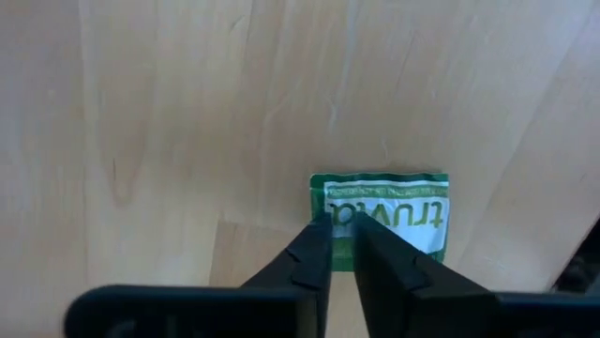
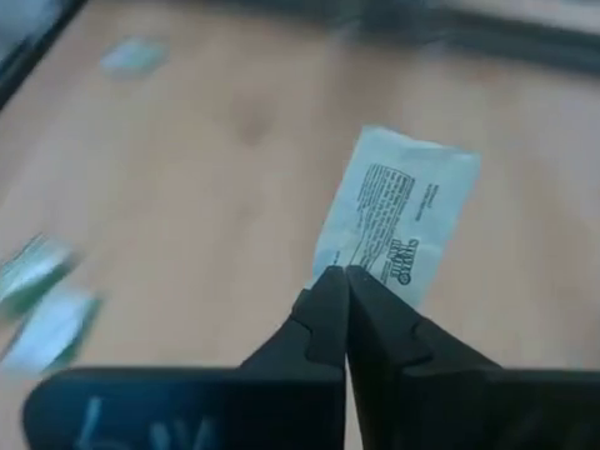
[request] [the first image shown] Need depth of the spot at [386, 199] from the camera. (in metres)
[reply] 0.107 m
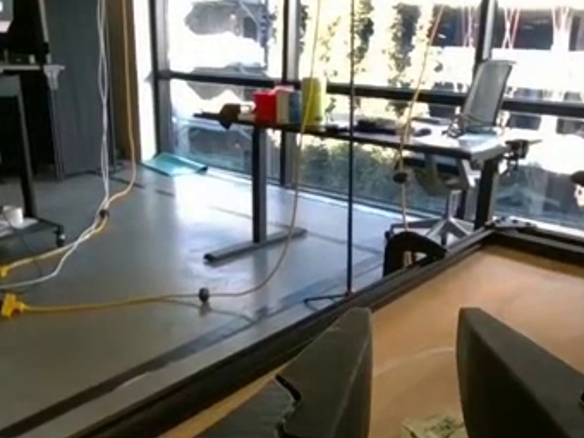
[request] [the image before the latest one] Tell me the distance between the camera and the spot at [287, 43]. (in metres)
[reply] 0.440 m
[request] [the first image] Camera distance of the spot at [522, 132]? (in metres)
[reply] 0.105 m
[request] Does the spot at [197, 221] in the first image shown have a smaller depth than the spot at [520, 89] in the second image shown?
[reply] Yes
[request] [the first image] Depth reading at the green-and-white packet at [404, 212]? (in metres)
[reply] 0.108 m
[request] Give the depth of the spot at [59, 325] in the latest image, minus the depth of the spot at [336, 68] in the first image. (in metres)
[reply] 2.143 m
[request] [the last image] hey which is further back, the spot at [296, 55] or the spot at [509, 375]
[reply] The spot at [296, 55]
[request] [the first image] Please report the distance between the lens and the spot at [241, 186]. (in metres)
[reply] 0.110 m
